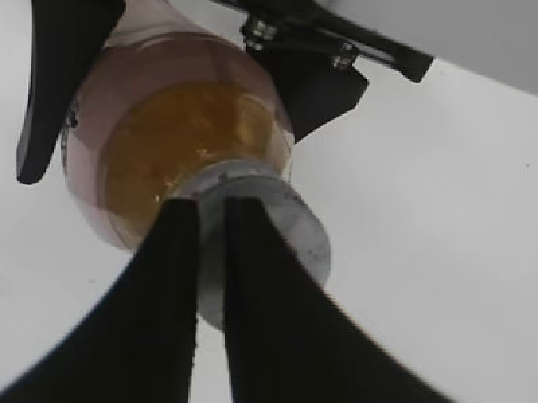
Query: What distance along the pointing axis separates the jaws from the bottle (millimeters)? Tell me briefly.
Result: 34 mm or so.
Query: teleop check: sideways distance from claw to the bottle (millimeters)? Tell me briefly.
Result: Roughly 7 mm left.
